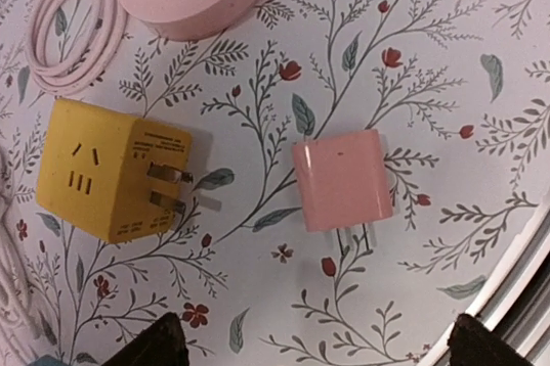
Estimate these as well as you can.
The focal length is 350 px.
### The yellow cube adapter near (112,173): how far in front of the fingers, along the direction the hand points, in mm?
About 57 mm along the axis.

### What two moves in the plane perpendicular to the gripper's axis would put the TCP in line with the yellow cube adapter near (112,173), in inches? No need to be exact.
Shift 3 in to the left and 1 in up.

